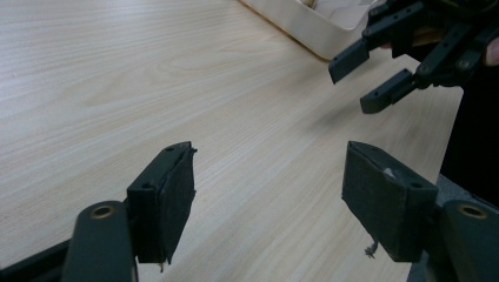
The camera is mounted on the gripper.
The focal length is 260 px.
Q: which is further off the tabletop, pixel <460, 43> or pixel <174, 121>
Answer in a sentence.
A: It's pixel <460, 43>.
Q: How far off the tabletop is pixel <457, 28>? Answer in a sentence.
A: Its height is 11.5 cm.
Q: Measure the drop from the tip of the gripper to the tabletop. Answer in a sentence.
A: I'd estimate 6.9 cm.
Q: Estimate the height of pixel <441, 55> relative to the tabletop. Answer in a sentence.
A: Its height is 9.9 cm.
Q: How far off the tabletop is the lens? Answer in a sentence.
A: It's 15.1 cm up.
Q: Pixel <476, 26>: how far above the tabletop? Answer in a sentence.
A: Its height is 12.1 cm.
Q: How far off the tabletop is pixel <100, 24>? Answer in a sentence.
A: Its height is 0.0 cm.
